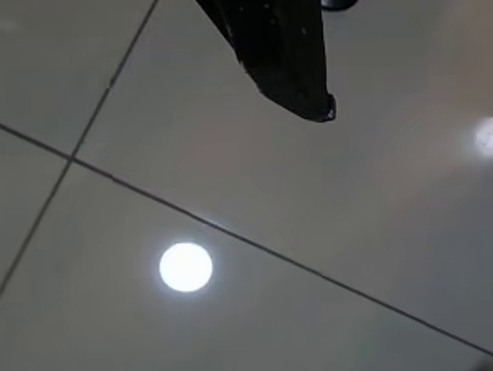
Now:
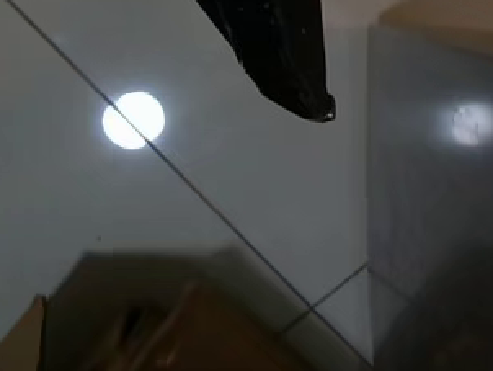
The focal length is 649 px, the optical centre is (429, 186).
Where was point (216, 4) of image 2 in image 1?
on the gripper
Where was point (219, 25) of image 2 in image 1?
on the gripper
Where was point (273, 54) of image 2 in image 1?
on the gripper
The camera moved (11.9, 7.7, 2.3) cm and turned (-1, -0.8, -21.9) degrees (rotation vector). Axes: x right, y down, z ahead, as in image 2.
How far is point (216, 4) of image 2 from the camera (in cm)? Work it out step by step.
Match in image 1: it moves with the camera, so can't triangulate
Estimated depth ≈ 7.5 cm
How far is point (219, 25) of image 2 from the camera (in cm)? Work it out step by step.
Match in image 1: it moves with the camera, so can't triangulate
Estimated depth ≈ 7.9 cm
